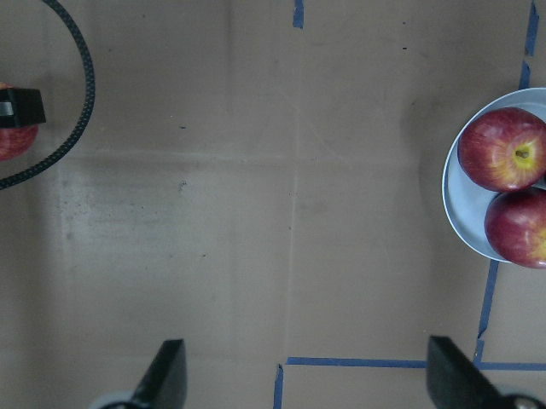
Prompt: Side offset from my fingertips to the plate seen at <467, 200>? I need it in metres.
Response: right by 0.193 metres

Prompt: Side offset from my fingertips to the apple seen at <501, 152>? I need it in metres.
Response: right by 0.188 metres

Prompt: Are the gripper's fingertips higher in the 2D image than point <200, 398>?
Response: yes

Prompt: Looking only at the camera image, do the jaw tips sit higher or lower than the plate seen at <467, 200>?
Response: lower

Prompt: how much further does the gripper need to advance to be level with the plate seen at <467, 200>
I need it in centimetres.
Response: 27.4 centimetres

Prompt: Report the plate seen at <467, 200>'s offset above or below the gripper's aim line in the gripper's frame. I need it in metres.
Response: up by 0.035 metres

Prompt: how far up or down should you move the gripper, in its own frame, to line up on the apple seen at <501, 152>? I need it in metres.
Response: up by 0.084 metres

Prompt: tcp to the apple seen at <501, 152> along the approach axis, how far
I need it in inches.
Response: 8.0 inches

